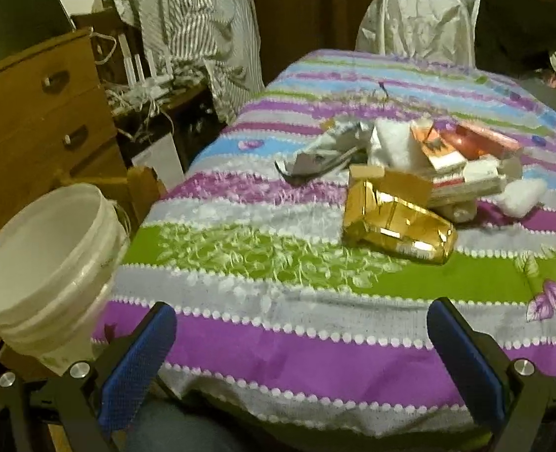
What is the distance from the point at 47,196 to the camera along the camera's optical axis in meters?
0.374

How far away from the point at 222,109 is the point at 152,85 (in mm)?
351

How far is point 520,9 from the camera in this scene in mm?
1045

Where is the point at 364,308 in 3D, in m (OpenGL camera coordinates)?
(0.065, -0.063, -0.217)

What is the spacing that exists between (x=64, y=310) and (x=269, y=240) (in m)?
0.223

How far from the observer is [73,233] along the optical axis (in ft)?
1.354

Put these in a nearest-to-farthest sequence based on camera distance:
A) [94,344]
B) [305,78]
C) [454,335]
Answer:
[454,335], [94,344], [305,78]

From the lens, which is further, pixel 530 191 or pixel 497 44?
pixel 497 44

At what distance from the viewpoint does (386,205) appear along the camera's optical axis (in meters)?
0.264

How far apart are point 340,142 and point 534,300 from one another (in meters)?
0.292

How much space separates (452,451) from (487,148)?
47.2cm

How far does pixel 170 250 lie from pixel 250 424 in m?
0.177

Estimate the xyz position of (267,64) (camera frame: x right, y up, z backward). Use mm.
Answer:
(-116, 1456, -2472)

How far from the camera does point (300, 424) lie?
0.182 meters

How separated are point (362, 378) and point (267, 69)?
2.778 m

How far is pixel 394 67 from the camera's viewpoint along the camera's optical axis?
92.5cm

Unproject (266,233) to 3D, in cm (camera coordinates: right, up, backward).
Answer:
(-1.1, -0.7, -29.1)

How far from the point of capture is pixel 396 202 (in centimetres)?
26.3

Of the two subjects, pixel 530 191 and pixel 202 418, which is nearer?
pixel 202 418

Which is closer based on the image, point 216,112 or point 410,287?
point 410,287

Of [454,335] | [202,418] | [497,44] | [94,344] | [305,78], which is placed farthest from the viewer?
[497,44]

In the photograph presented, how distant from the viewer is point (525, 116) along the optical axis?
57.4 centimetres

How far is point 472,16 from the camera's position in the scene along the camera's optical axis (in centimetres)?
125.0
